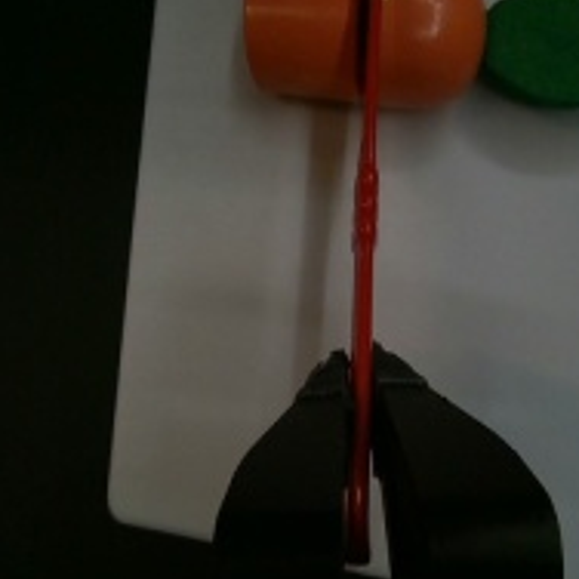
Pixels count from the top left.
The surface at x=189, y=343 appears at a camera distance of 20.2 cm.
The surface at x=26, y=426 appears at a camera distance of 21.4 cm.
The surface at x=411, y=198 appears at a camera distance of 19.0 cm.
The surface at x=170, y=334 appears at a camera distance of 20.4 cm.
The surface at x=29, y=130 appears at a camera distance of 22.7 cm.
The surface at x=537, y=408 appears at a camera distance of 17.3 cm.
